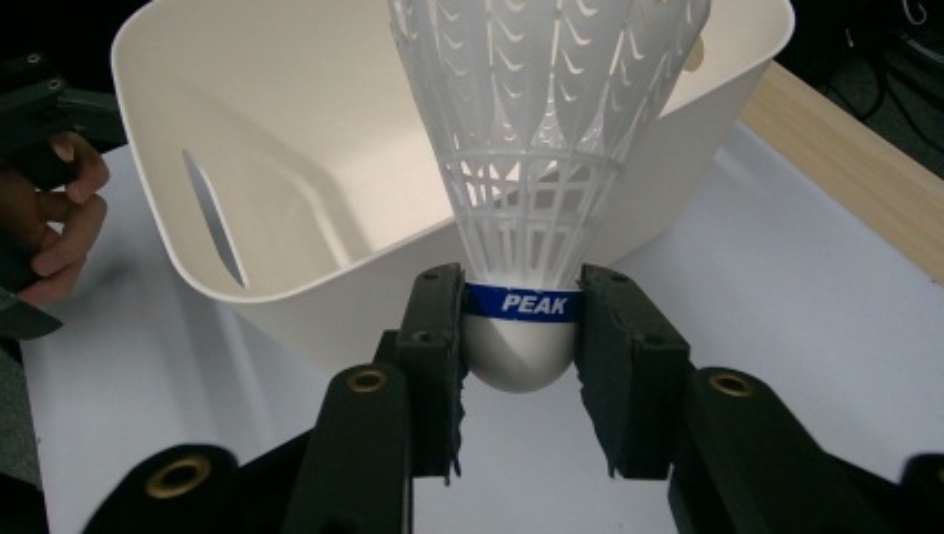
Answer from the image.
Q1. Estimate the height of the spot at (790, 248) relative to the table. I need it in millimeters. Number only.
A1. 0

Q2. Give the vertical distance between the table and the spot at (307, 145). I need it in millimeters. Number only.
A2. 38

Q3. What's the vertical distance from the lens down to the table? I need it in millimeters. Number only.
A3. 281

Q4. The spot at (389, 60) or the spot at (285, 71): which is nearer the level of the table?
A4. spot at (389, 60)

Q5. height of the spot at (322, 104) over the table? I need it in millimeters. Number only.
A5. 62

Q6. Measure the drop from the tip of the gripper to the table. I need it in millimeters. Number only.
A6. 178

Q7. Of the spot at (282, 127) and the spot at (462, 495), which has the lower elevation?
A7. spot at (462, 495)

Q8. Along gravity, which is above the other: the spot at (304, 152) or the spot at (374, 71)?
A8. spot at (374, 71)

